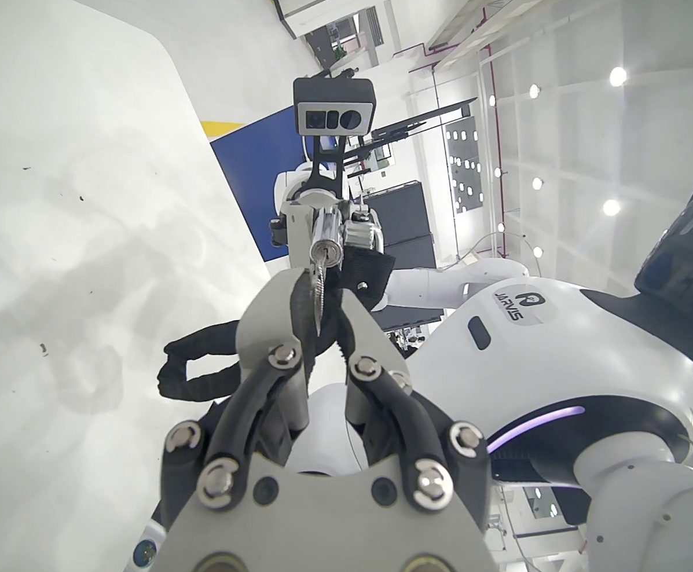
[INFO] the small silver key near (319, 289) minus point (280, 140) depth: -665 millimetres.
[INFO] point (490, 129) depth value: 6112 millimetres.
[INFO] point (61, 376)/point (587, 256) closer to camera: Point (61, 376).
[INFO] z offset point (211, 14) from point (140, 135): 1722 millimetres.
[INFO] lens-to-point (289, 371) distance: 85 millimetres.
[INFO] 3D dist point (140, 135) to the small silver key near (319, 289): 475 millimetres.
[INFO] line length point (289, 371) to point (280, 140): 859 millimetres.
